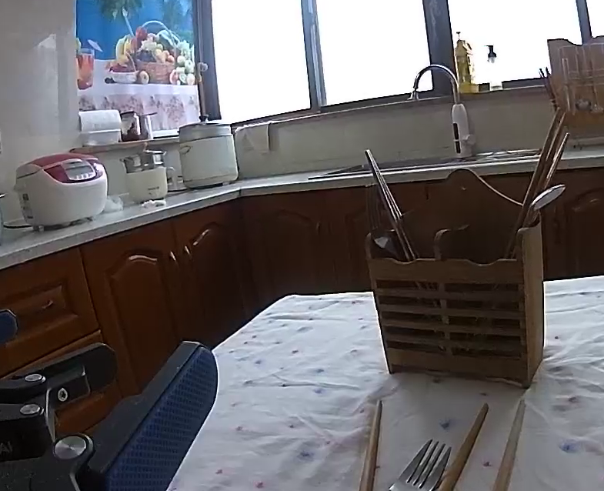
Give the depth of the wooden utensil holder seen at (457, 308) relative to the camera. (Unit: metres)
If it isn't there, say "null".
~0.38 metres
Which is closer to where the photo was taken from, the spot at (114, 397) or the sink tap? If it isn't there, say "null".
the spot at (114, 397)
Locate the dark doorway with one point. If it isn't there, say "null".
null
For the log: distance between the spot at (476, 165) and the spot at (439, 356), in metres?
~1.02 metres
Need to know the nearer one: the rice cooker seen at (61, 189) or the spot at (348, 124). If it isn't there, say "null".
the rice cooker seen at (61, 189)
